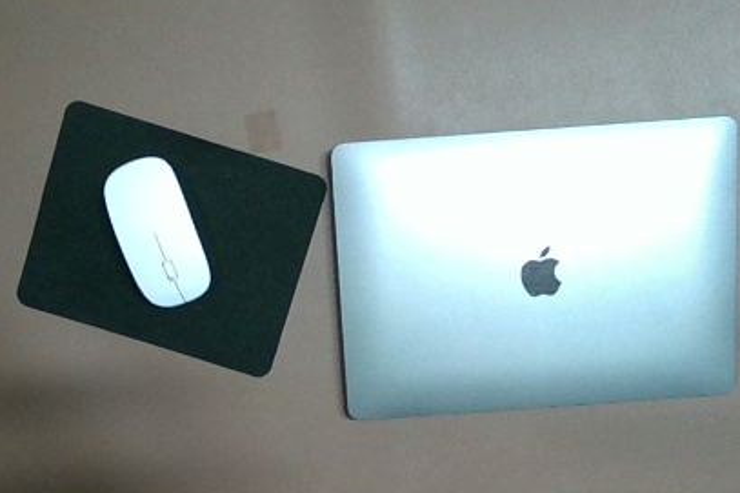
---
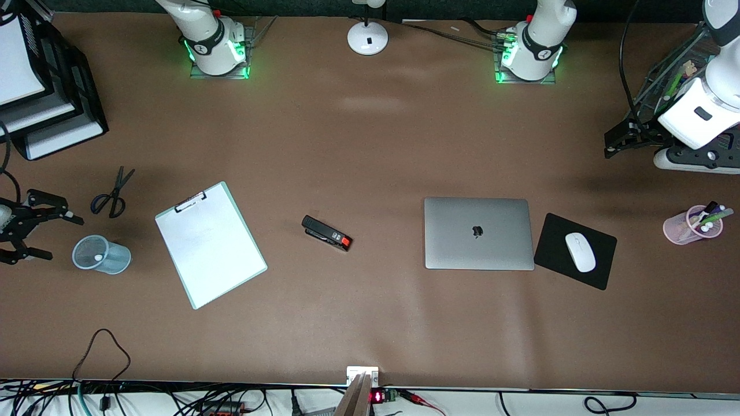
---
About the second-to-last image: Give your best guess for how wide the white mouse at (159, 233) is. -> 5.6 centimetres
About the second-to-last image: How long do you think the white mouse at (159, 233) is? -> 11.2 centimetres
